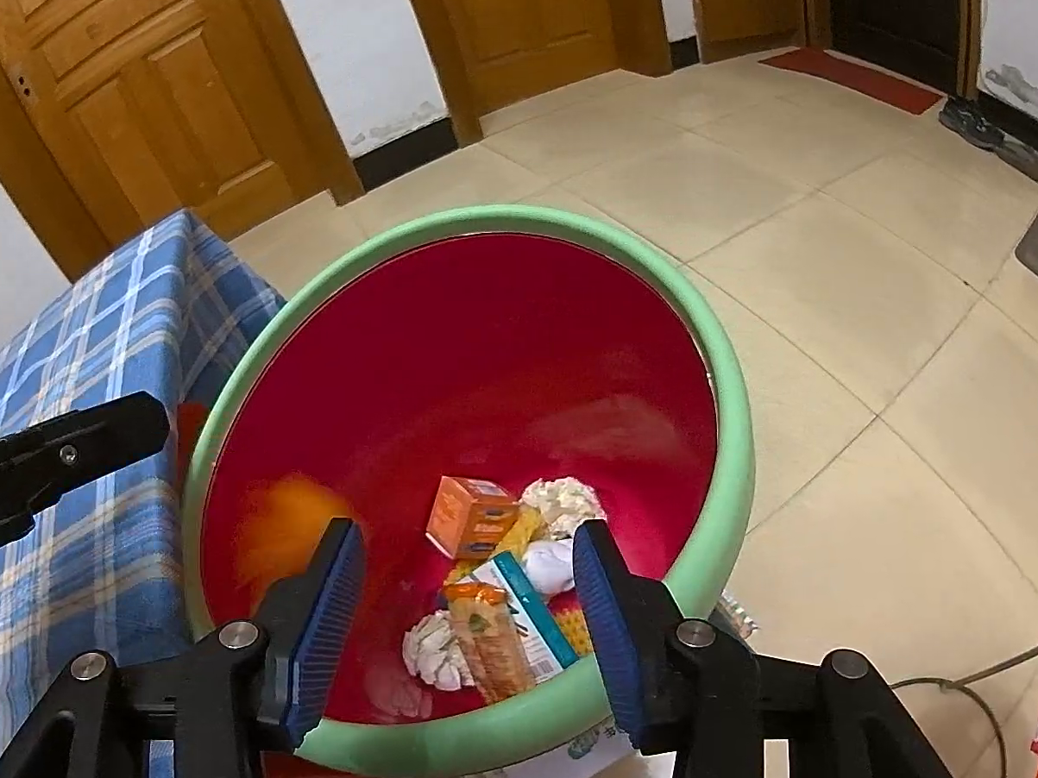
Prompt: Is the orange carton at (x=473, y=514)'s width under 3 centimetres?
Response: no

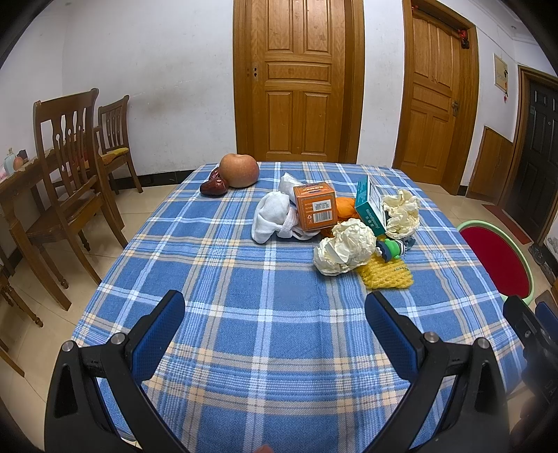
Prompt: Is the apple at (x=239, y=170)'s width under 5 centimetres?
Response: no

